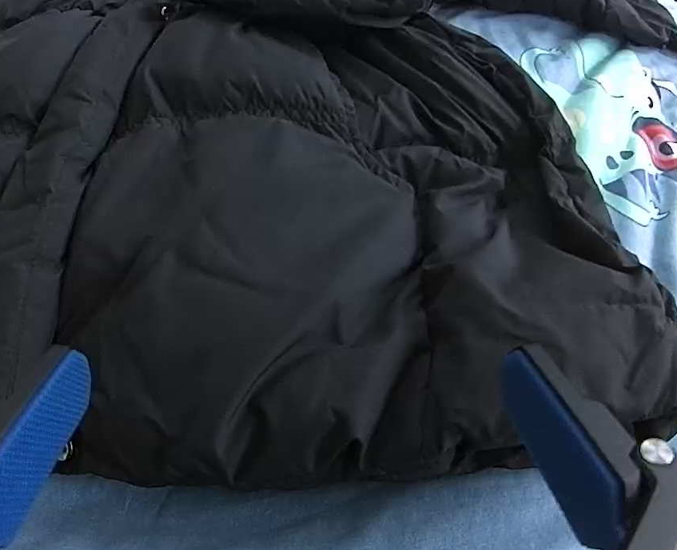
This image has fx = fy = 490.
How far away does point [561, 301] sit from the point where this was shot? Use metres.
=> 0.178 m
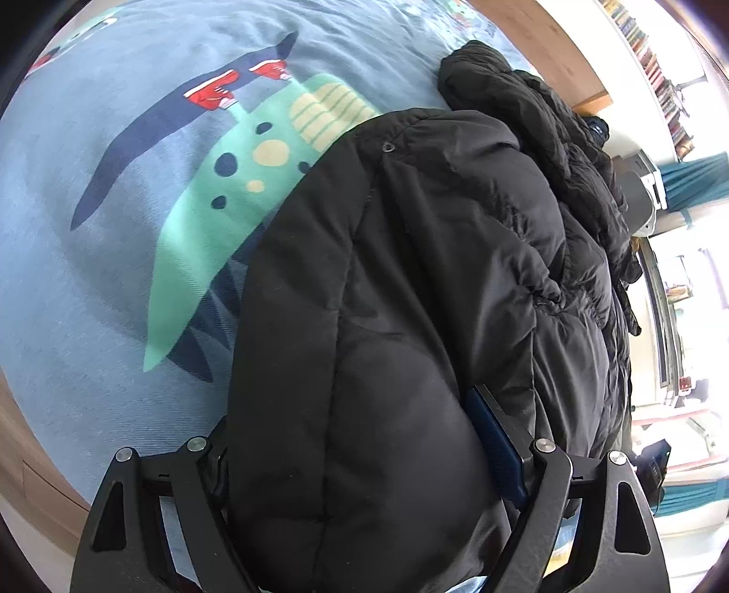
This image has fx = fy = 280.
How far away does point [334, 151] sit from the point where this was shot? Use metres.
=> 0.120 m
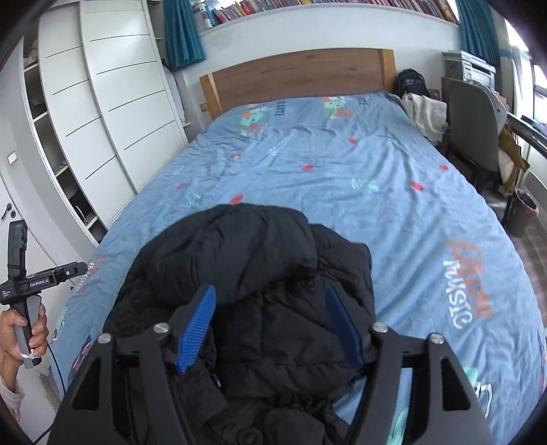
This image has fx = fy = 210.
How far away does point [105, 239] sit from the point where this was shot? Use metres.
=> 0.673 m
